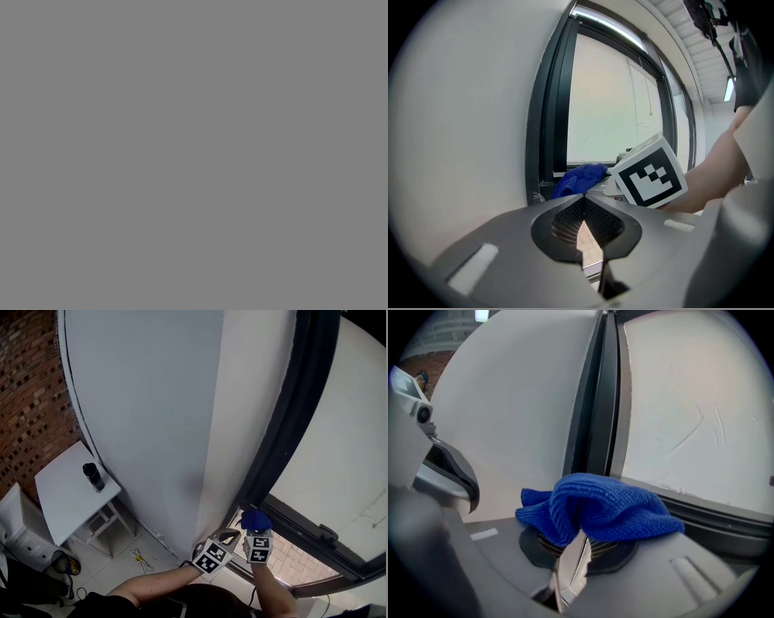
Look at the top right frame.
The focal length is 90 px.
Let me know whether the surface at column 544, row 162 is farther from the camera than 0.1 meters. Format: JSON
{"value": true}

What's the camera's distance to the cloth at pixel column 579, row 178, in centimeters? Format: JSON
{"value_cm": 16.4}

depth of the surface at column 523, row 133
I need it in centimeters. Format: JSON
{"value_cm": 17.7}

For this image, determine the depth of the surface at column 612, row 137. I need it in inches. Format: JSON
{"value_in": 15.4}

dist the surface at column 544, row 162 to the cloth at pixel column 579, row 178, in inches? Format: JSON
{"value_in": 4.4}

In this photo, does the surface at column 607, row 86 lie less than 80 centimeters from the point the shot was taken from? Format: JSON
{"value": true}

